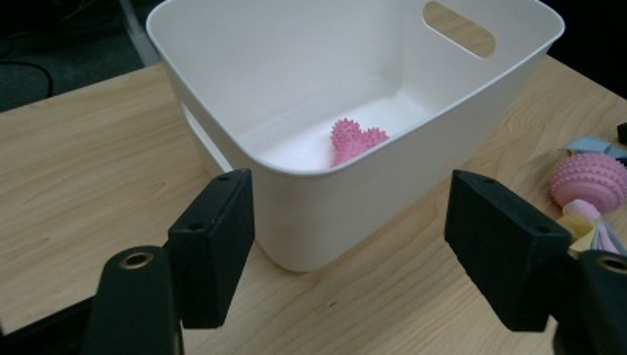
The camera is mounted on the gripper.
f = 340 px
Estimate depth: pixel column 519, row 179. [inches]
13.4

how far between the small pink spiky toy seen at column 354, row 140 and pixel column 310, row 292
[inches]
5.5

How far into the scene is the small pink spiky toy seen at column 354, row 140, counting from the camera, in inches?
12.4

